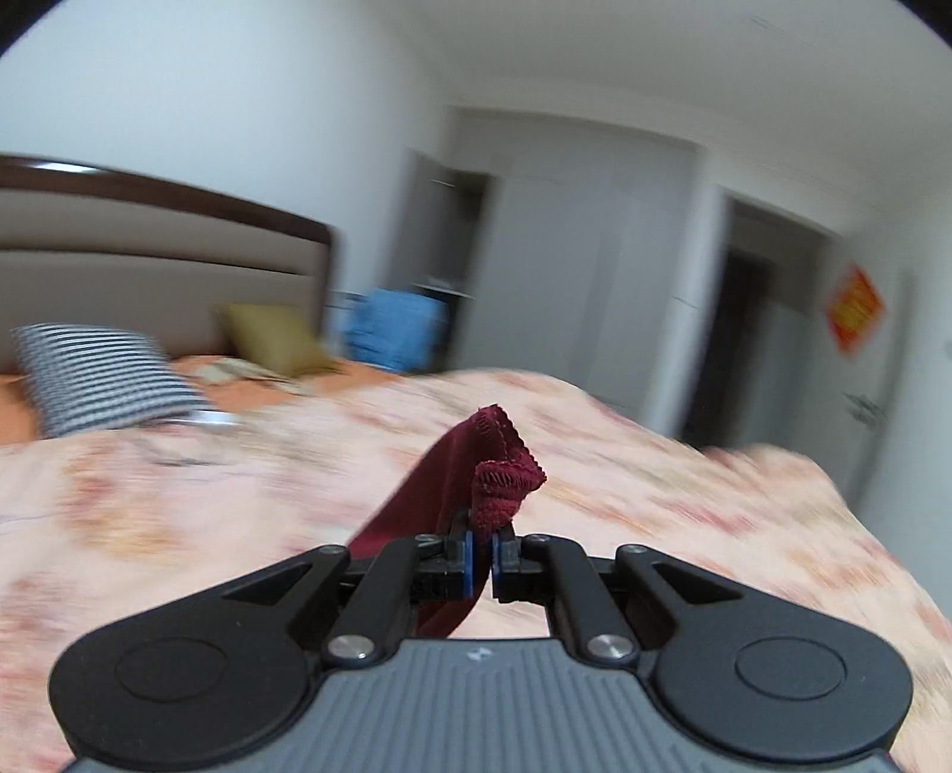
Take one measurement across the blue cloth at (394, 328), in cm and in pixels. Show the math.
Physical size ≈ 51.6 cm
Edge pixels: (351, 316), (435, 341)
Size in the image = √((435 − 351)² + (341 − 316)²) = 88 px
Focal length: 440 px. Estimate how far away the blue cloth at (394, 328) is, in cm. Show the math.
Depth = focal length × physical size / size in the image = 440 × 51.6 / 88 = 258.0 cm
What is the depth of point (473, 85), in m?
2.60
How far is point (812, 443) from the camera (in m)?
2.09
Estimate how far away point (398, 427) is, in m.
0.94
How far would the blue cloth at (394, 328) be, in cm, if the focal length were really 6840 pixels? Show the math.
Depth = focal length × physical size / size in the image = 6840 × 51.6 / 88 = 4010.7 cm
